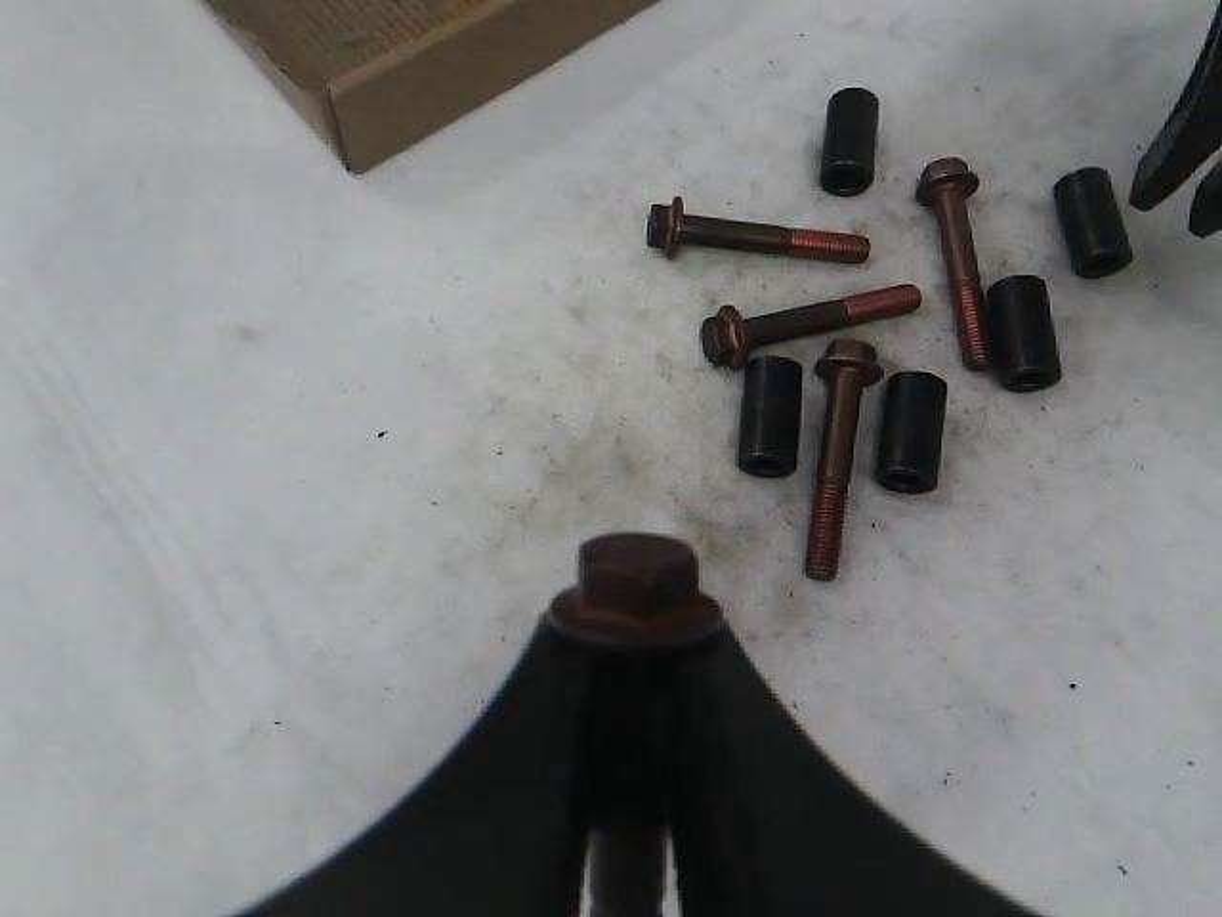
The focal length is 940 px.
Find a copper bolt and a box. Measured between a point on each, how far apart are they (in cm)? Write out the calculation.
Copper bolt: pixel (850, 367), depth ~ 28.9 cm
Box: pixel (379, 71), depth ~ 28.9 cm
Gap in the image plane ~ 17.0 cm
Depth gap = 28.9 - 28.9 = 0.0 cm
Total distance = sqrt(gap in the image plane**2 + depth gap**2) = sqrt(17.0**2 + 0.0**2) = 17.0 cm
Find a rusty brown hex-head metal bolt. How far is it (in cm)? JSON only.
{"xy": [638, 597], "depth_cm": 10.4}
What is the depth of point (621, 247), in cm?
31.5
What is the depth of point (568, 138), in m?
0.332
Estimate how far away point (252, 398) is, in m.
0.285
